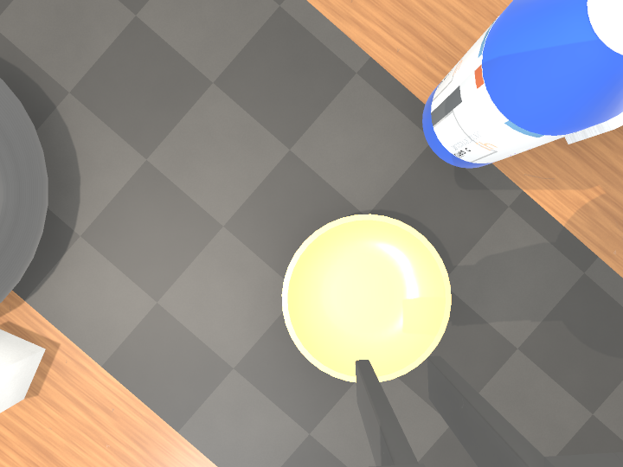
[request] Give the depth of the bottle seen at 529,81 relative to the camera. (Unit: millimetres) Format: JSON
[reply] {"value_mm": 117}
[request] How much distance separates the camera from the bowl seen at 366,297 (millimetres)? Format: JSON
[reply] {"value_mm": 202}
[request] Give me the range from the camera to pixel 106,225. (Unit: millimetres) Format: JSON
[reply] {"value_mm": 205}
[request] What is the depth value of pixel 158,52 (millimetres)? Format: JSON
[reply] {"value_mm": 204}
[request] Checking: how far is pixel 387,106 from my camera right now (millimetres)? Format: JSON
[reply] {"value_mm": 205}
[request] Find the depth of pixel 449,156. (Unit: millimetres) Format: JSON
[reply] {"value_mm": 195}
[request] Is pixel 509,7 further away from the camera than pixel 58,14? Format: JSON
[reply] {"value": false}
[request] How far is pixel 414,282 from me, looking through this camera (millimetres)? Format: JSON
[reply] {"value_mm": 200}
